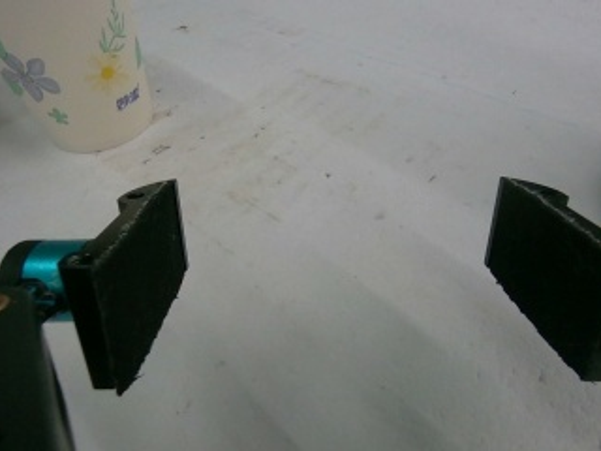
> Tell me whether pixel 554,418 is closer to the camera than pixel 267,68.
yes
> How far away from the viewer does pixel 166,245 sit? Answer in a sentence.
The camera is 9.4 centimeters from pixel 166,245.
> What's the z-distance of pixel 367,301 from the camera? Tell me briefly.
Roughly 13.6 centimeters.
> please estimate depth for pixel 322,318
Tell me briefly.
Looks like 13.3 centimeters.
